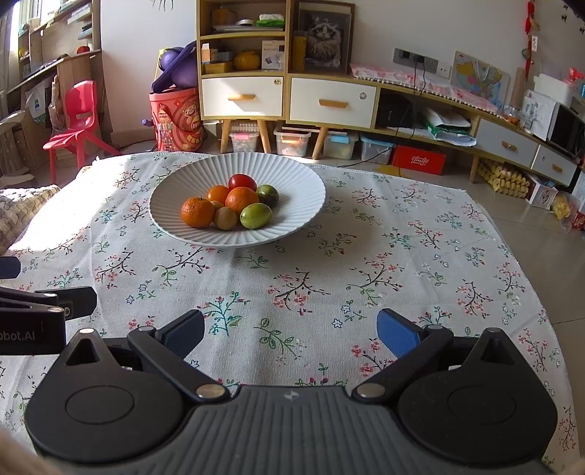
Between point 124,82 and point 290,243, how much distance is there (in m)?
1.624

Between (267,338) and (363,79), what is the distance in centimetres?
114.1

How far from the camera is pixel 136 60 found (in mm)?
1070

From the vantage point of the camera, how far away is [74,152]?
1.106m

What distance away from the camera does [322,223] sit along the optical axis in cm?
33.2

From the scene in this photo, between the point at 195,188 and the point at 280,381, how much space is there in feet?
0.862

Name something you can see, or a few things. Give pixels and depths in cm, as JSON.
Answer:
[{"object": "red tomato", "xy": [242, 182], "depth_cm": 32.2}, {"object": "white ribbed bowl", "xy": [300, 197], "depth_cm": 31.7}, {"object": "kiwi", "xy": [226, 218], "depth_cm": 27.5}]

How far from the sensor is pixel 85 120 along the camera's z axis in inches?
40.38

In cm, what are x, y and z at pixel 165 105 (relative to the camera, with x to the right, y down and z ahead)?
(-57.2, -65.3, 102.0)

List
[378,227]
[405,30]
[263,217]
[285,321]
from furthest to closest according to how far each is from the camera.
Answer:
[405,30]
[378,227]
[263,217]
[285,321]

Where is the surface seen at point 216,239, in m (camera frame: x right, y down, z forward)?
(-0.070, -0.009, 0.252)

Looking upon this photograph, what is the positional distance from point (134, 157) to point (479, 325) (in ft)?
1.891

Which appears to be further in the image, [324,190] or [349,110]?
[349,110]

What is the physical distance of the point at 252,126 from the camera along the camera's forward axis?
114.4 centimetres

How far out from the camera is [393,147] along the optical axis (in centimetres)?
116.2

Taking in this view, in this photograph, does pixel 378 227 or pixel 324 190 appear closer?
pixel 324 190

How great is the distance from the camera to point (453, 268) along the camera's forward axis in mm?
285

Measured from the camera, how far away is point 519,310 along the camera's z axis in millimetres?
232
